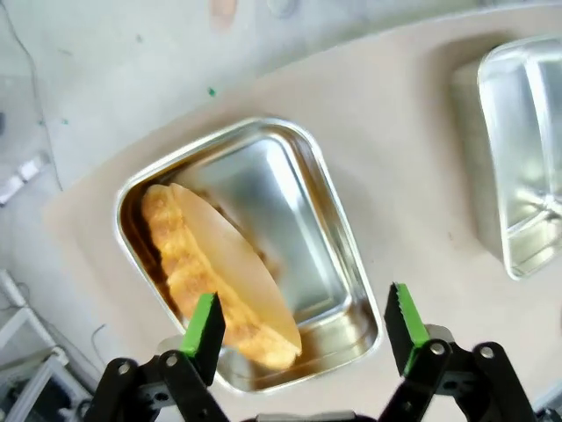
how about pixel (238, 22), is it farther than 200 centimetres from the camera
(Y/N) N.
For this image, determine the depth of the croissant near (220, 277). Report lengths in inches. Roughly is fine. It's 7 inches away.
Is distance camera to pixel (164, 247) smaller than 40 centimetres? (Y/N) Y.
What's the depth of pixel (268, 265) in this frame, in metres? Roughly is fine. Estimated at 0.25 metres.
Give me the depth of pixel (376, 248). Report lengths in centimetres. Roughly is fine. 25 centimetres from the camera.
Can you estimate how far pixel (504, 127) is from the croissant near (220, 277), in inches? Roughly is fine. 10 inches or so.
